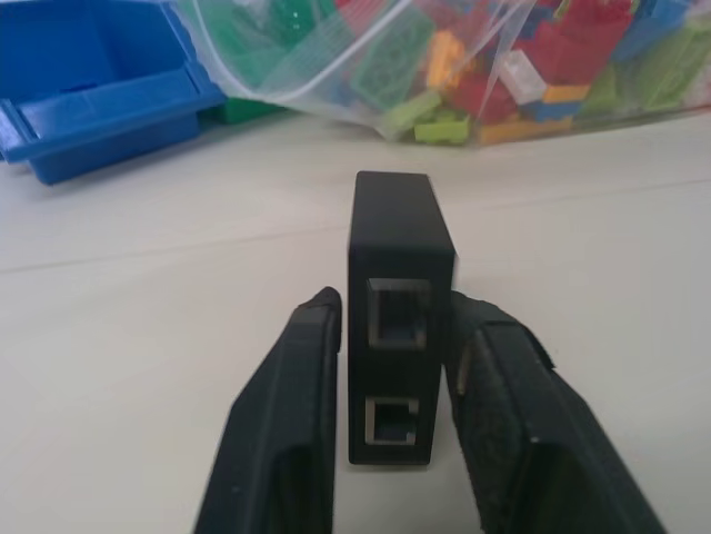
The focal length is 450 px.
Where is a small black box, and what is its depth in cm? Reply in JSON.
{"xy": [400, 239], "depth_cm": 8.4}
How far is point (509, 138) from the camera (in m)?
0.283
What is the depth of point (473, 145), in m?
0.282
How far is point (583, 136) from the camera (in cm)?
29.8
